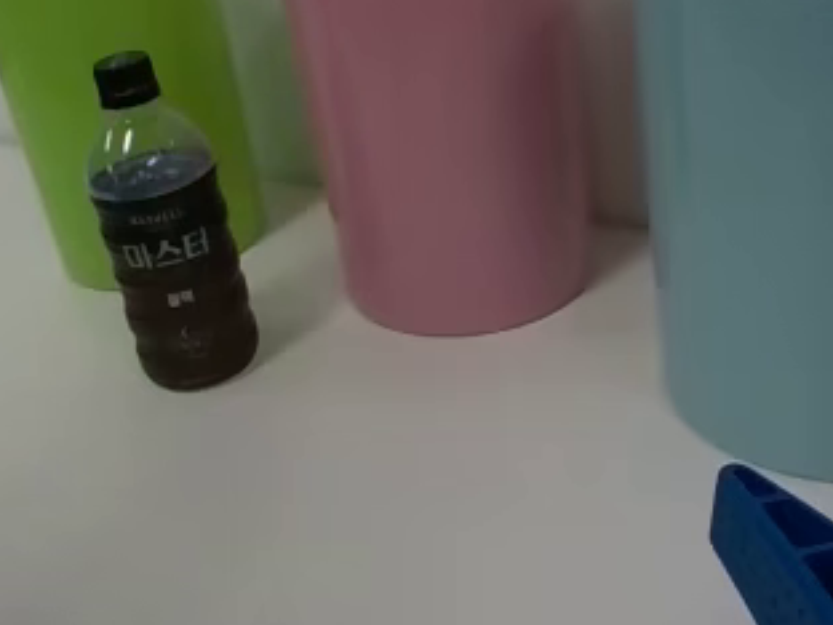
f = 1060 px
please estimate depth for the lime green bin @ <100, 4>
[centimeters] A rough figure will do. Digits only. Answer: 62
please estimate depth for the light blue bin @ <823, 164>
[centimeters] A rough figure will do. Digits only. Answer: 37
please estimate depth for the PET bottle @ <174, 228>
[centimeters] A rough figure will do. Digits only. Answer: 54
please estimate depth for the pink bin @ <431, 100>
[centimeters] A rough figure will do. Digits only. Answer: 52
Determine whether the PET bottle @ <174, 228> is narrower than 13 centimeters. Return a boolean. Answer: true
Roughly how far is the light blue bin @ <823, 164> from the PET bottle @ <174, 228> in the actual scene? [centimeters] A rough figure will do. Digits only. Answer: 30
